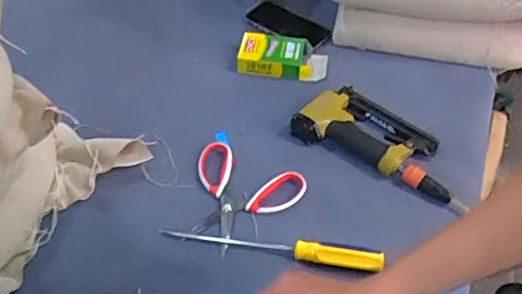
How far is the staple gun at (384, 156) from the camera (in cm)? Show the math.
Edges: (290, 126), (451, 196)
True size across the view ≈ 26.7 cm
Apparent size = sqrt((451 - 290)^2 + (196 - 126)^2) = 176 px
Focal length ≈ 550 px
Distance from the camera = focal length * true size / apparent size = 550 * 26.7 / 176 = 83.4 cm
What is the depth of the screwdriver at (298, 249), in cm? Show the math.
Edges: (159, 230), (385, 262)
True size across the view ≈ 29.9 cm
Apparent size = sqrt((385 - 159)^2 + (262 - 230)^2) = 228 px
Distance from the camera = focal length * true size / apparent size = 550 * 29.9 / 228 = 72.1 cm
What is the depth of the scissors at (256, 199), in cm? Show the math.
Edges: (219, 231), (307, 186)
True size across the view ≈ 13.8 cm
Apparent size = sqrt((307 - 219)^2 + (231 - 186)^2) = 99 px
Distance from the camera = focal length * true size / apparent size = 550 * 13.8 / 99 = 76.7 cm
